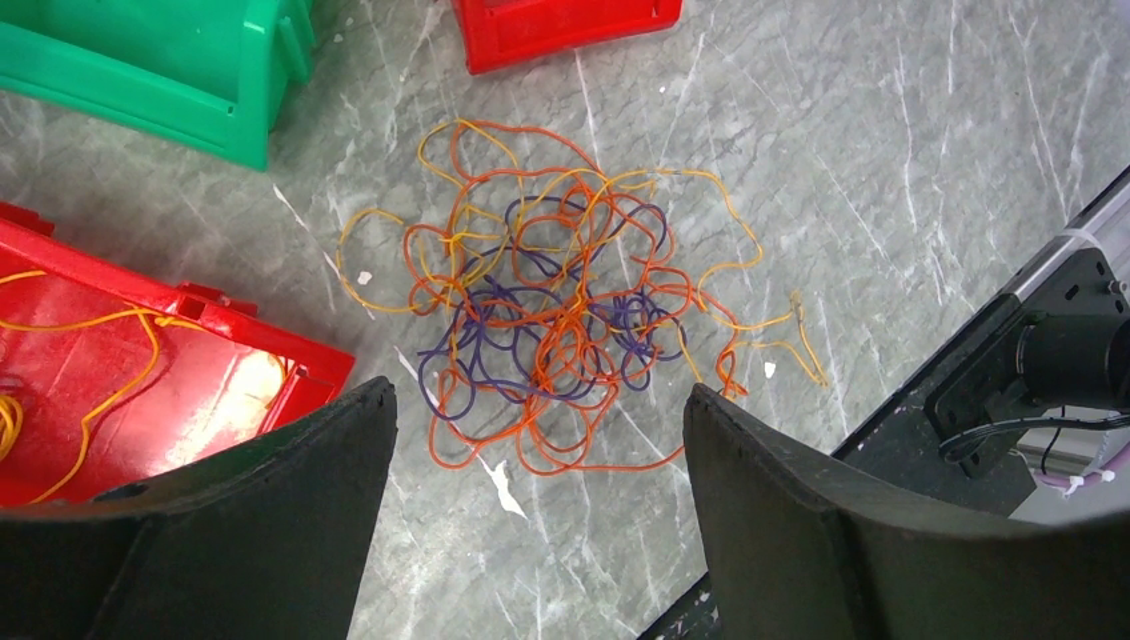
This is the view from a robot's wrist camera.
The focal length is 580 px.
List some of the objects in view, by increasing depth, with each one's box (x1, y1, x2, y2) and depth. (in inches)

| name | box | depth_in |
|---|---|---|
| green plastic bin | [0, 0, 314, 169] | 10.7 |
| red plastic bin | [0, 203, 354, 505] | 10.8 |
| purple string | [417, 196, 689, 421] | 12.2 |
| orange string | [396, 120, 802, 476] | 12.5 |

